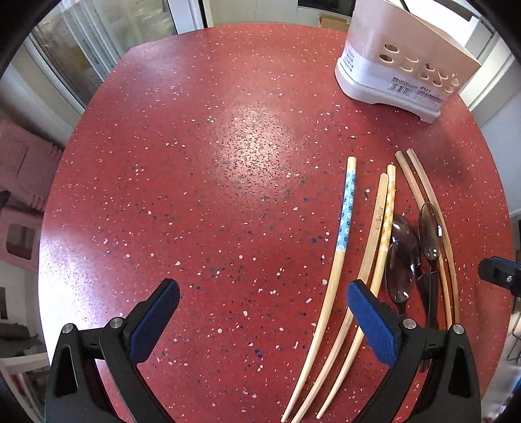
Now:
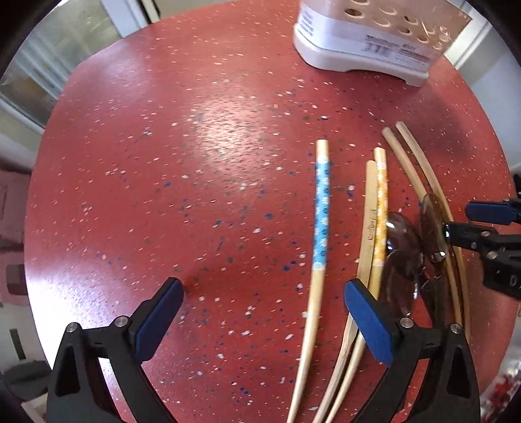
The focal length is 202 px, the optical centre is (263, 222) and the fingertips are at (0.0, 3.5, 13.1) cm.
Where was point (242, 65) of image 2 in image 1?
[293, 84]
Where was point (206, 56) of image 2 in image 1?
[263, 70]
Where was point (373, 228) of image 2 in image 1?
[380, 221]
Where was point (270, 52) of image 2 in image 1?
[315, 78]
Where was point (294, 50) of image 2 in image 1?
[335, 80]
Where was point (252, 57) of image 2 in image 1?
[301, 79]
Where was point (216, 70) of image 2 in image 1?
[271, 84]
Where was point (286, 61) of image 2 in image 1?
[327, 88]
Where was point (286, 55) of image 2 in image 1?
[328, 82]
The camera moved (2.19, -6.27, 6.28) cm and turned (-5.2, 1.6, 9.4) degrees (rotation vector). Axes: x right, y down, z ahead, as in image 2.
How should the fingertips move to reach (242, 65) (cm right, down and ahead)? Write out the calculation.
In image 1: (293, 84)
Lens distortion: too large to triangulate
Depth by eye ~ 13.7 cm
Right of the camera ~ -1.9 cm
Down from the camera ~ -13.9 cm
From the fingertips = (right, down, depth) - fingertips = (-1.9, -13.9, 13.7) - (0.0, 3.5, 13.1) = (-1.9, -17.4, 0.6) cm
Between the fingers? no
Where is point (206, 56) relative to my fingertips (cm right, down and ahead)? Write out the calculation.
In image 1: (263, 70)
Lens distortion: too large to triangulate
Depth by eye ~ 14.1 cm
Right of the camera ~ -5.5 cm
Down from the camera ~ -16.3 cm
From the fingertips = (right, down, depth) - fingertips = (-5.5, -16.3, 14.1) - (0.0, 3.5, 13.1) = (-5.5, -19.8, 1.0) cm
Between the fingers? no
